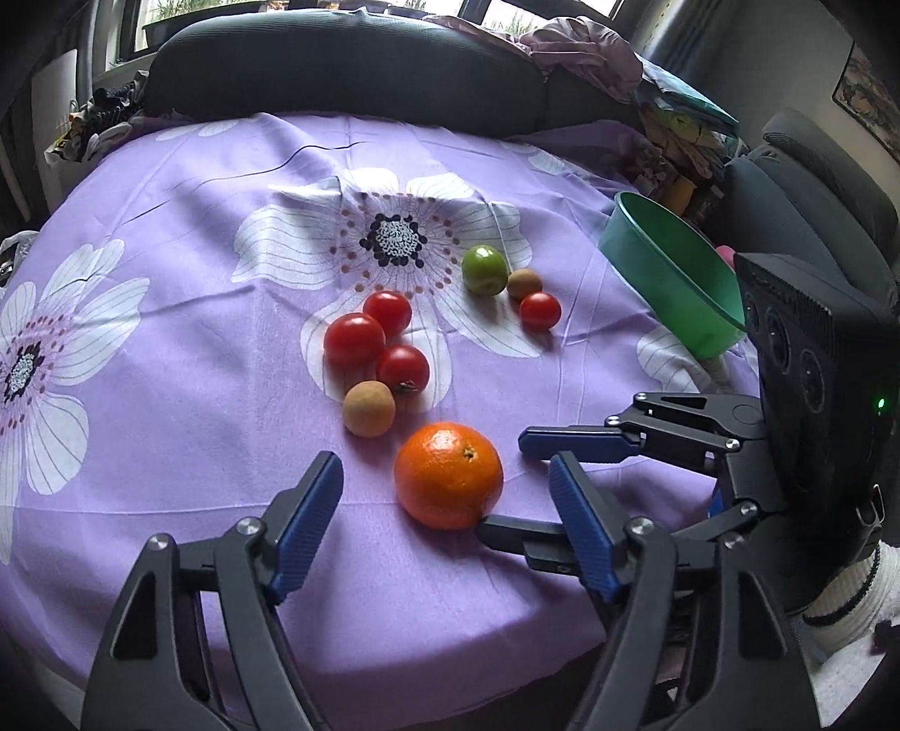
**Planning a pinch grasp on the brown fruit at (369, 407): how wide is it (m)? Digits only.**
0.024

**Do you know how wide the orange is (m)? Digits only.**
0.042

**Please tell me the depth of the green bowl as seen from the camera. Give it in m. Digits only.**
0.223

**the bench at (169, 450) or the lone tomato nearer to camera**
bench

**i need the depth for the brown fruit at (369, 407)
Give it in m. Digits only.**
0.146

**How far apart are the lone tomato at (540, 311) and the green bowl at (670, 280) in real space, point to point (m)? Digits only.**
0.113

